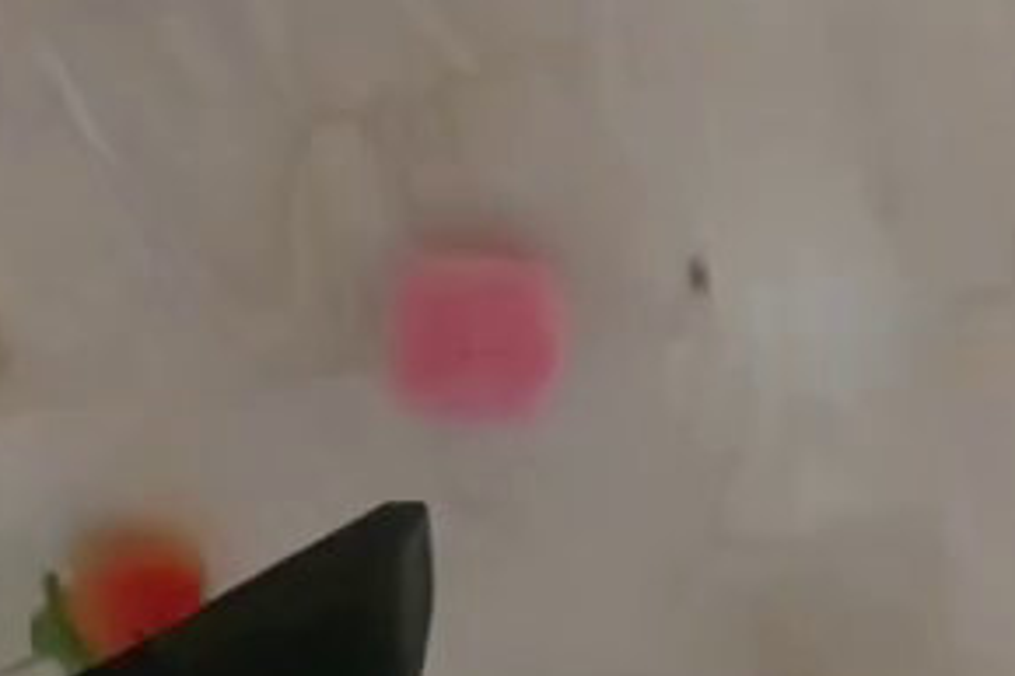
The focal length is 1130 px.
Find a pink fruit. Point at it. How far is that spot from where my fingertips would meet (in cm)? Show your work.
Where the fingertips would meet: pixel (761, 544), depth ≈ 10.9 cm
Pink fruit: pixel (474, 330), depth ≈ 21.3 cm
Ahead = object depth - fingertip depth = 21.3 - 10.9 = 10.4 cm
Right of the fingertips ≈ -4.4 cm
Down from the fingertips ≈ -2.2 cm
Straight-line distance = √(ahead² + right² + down²) = √(10.4² + (-4.4)² + (-2.2)²) = 11.5 cm
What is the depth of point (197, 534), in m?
0.225
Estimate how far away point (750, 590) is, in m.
0.245
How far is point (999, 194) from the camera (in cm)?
21.3
